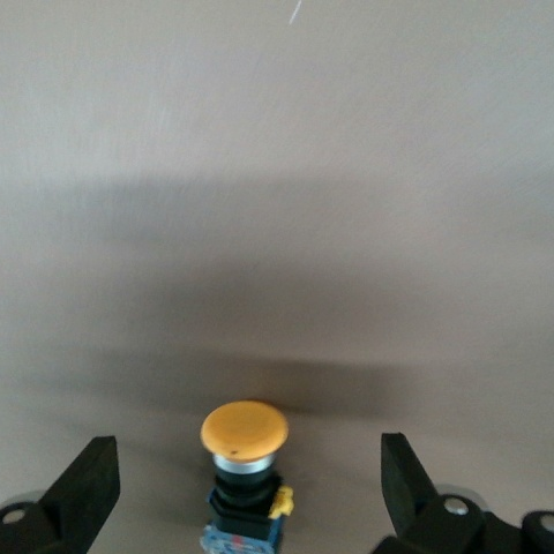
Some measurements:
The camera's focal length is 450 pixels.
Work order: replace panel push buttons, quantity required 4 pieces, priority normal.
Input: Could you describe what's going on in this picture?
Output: A push button with a round yellow-orange cap sits on a plain, pale grey surface, with a black and blue body and a small yellow piece on its side. Two black gripper fingers reach in from the lower left and lower right corners. Soft, blurry shadows stretch across the surface above the button.
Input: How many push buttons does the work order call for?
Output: The work order calls for 4 pieces.
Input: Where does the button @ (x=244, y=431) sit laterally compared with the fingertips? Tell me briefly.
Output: My estimate is 0.2in to the left.
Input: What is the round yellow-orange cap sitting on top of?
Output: A silver collar on a black and blue body
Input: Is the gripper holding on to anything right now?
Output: No, the gripper's black fingers are open and nothing is held between them.
